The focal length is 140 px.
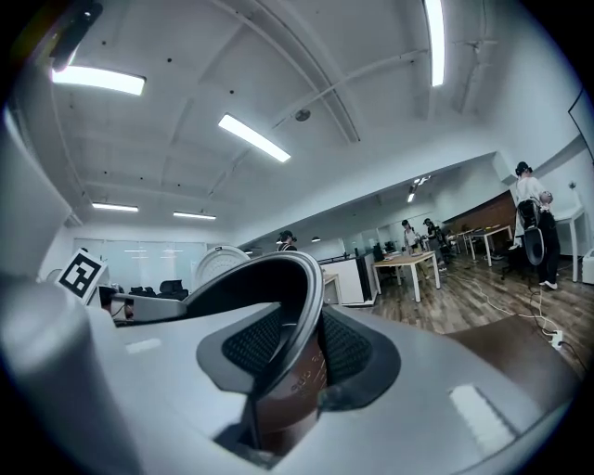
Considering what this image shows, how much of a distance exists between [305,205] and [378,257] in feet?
7.903

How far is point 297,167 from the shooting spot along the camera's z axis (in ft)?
11.170

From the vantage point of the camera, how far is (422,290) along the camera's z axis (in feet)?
7.034

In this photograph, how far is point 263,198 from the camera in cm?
415.8

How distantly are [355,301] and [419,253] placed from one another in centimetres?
169.1

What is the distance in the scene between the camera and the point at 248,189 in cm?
417.2

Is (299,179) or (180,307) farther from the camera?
(299,179)

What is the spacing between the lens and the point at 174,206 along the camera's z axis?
154.67 inches

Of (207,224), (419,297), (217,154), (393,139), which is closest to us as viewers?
(419,297)

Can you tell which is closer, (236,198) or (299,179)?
(299,179)

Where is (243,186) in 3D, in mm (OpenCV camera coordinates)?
(-1741, -1487, 3992)

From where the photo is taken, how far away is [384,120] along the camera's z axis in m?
2.043

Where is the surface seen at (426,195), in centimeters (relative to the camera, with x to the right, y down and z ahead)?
(471.2, -150.2, 408.1)

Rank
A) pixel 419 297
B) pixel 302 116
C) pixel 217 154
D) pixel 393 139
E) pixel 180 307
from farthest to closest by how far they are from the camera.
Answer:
pixel 217 154
pixel 393 139
pixel 419 297
pixel 302 116
pixel 180 307

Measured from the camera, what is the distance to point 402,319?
60.20 inches

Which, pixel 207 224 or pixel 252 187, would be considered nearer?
pixel 252 187

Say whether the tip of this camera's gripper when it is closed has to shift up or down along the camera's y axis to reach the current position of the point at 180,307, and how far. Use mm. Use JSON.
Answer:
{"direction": "down", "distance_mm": 43}

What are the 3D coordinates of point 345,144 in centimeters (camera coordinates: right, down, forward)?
(101.2, -204.1, 273.0)

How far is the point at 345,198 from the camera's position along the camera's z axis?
9.030 feet

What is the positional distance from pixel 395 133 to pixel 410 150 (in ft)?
1.634

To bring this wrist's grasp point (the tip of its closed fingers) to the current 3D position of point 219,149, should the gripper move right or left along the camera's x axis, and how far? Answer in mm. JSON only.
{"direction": "left", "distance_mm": 1836}

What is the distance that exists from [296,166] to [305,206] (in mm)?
1116

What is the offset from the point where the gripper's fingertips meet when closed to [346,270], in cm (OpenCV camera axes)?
(92.2, 64.3, 254.7)

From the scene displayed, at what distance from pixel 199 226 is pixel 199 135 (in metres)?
3.579

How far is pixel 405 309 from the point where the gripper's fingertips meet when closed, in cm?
261.6

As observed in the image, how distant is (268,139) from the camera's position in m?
1.704

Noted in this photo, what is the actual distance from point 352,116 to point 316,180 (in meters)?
1.553
